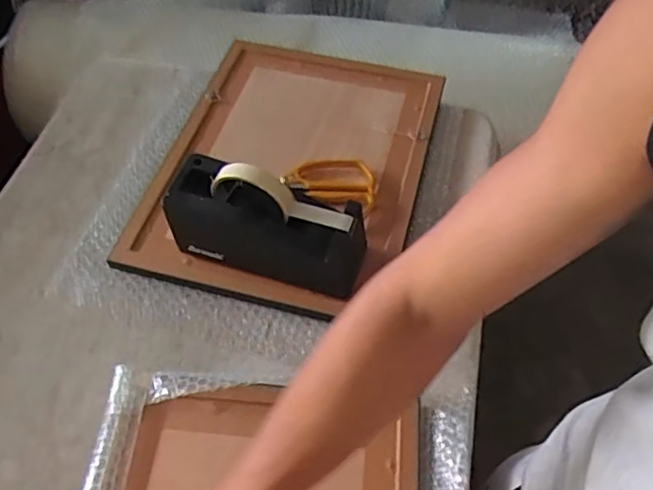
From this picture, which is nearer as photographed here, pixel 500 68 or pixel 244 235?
pixel 244 235

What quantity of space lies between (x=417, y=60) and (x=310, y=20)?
23.4cm

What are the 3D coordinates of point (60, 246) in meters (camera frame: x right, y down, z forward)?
(-0.317, 0.002, 0.690)

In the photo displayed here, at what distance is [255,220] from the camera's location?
0.589 m

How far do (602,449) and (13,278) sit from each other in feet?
2.056

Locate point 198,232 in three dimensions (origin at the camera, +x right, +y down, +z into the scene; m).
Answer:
(-0.134, -0.013, 0.605)

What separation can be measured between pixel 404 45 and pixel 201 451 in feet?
2.641

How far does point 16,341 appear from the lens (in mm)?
631

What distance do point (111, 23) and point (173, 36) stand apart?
0.363 ft

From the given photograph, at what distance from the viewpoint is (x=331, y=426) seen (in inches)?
15.12

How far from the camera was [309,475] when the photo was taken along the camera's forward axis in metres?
0.399

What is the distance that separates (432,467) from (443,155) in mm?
419

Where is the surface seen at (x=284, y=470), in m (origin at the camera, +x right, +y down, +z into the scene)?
(-0.028, 0.151, 0.388)

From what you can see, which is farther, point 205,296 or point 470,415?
point 205,296

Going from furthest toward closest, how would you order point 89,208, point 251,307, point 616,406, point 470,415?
point 89,208 → point 251,307 → point 470,415 → point 616,406

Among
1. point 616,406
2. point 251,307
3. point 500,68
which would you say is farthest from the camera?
point 500,68

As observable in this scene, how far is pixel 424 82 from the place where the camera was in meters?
0.815

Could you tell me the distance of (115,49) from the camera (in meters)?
1.101

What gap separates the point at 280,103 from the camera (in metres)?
0.803

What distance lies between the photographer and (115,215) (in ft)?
2.344

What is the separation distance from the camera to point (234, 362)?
612 millimetres

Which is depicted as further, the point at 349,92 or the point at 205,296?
the point at 349,92

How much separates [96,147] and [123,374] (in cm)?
38.4
